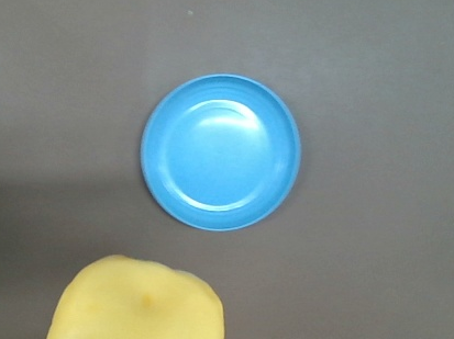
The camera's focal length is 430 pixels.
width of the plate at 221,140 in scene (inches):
7.9
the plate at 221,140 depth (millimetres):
549
